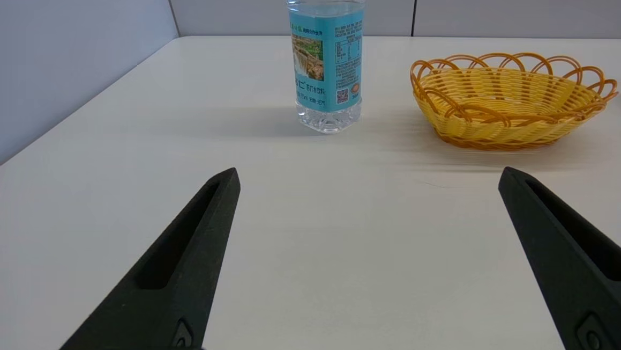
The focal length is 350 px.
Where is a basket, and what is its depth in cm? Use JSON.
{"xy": [508, 98], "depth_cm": 36.3}
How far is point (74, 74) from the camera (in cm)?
38.9
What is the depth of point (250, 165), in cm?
30.5
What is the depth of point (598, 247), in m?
0.084
